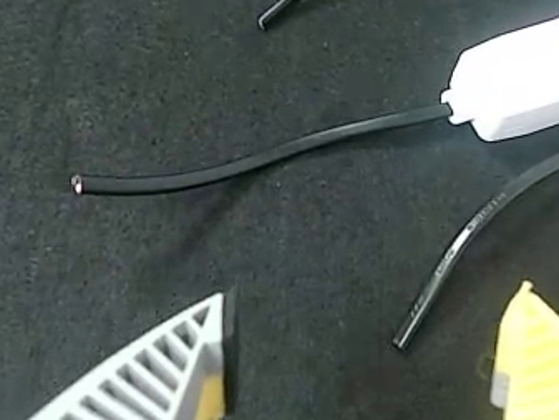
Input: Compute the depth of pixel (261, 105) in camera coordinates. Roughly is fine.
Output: around 25 cm
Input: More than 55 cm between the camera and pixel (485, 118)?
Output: no
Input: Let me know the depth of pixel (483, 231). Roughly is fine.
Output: around 23 cm
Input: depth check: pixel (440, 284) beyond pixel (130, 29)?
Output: no
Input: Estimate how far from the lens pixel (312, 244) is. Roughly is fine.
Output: around 23 cm
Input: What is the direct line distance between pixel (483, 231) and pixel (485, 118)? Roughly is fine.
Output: around 4 cm
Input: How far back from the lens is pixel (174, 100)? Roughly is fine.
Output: around 24 cm
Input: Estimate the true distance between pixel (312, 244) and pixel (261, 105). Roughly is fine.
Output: around 5 cm
